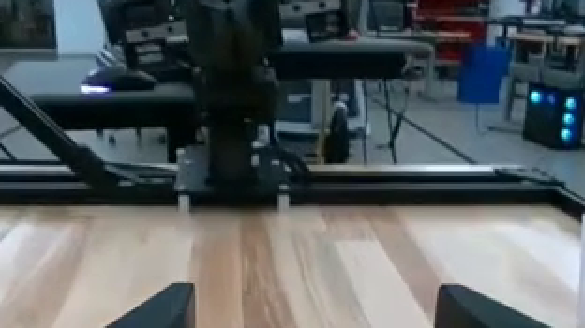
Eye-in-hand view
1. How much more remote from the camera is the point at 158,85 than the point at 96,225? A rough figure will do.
487 millimetres
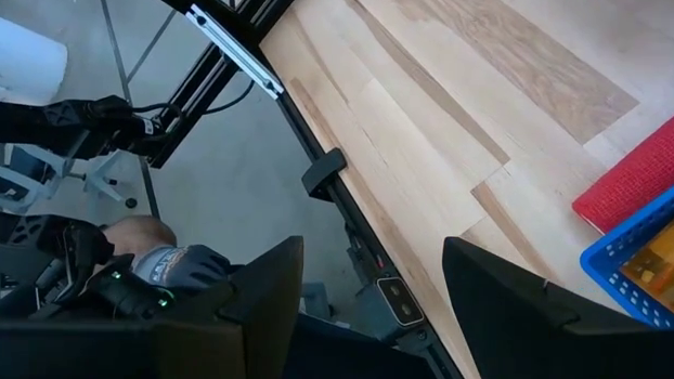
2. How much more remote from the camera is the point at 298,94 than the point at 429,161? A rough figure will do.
126 millimetres
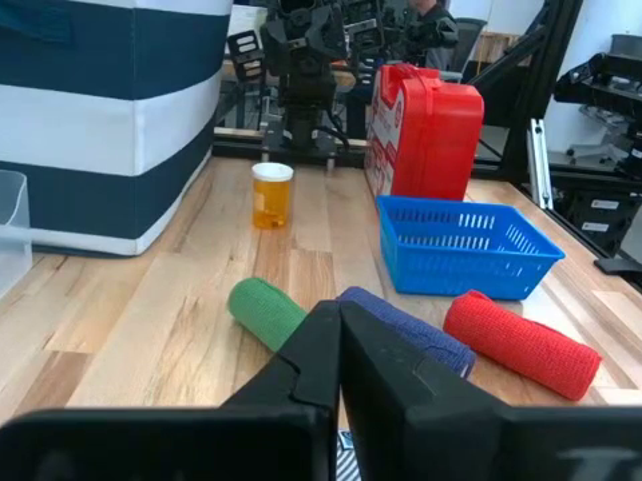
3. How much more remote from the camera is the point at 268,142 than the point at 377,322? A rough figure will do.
628 millimetres
